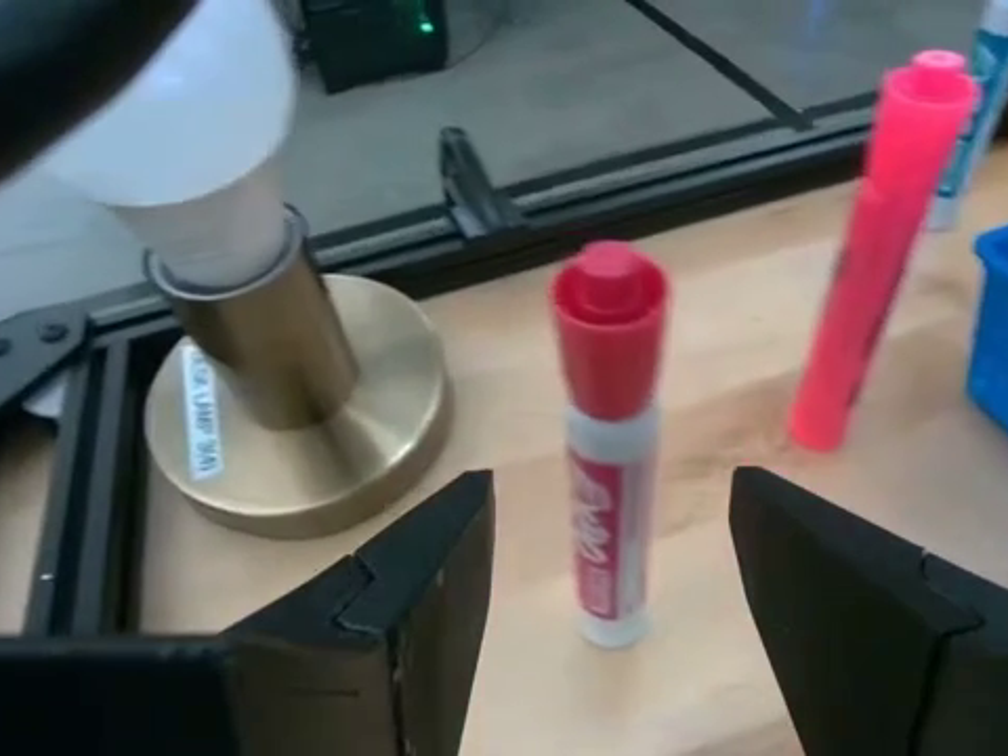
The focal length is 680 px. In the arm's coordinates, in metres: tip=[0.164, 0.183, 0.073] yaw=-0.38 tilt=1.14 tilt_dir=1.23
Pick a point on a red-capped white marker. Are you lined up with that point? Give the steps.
Red-capped white marker: at (603, 454)
Where the gripper would land if it went straight down: (628, 705)
Gap right in the image ≈ -0.002 m
Gap up in the image ≈ 0.011 m
Image right, in the arm's axes = (cos(yaw), sin(yaw)) = (cos(-0.38), sin(-0.38)) = (0.929, -0.371)
Image up, in the arm's axes = (-sin(yaw), cos(yaw)) = (0.371, 0.929)
Move = gap right × image right + gap up × image up = -0.002 × (0.929, -0.371) + 0.011 × (0.371, 0.929) = (0.002, 0.011) m
Target = tip + move = (0.164, 0.183) + (0.002, 0.011) = (0.166, 0.194) m
Distance to move = √(0.002² + 0.011²) = 0.011 m
Lined up (within 0.02 m)? 0.011 < 0.02, so yes
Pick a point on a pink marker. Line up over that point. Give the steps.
Pink marker: at (864, 250)
Where the gripper would land if it went straight down: (628, 705)
Gap right in the image ≈ 0.064 m
Gap up in the image ≈ 0.075 m
Image right, in the arm's axes = (cos(yaw), sin(yaw)) = (cos(-0.38), sin(-0.38)) = (0.929, -0.371)
Image up, in the arm's axes = (-sin(yaw), cos(yaw)) = (0.371, 0.929)
Move = gap right × image right + gap up × image up = 0.064 × (0.929, -0.371) + 0.075 × (0.371, 0.929) = (0.087, 0.046) m
Target = tip + move = (0.164, 0.183) + (0.087, 0.046) = (0.251, 0.229) m
Distance to move = √(0.087² + 0.046²) = 0.098 m
Lined up to begin with (within 0.02 m)? 0.098 ≥ 0.02, so no
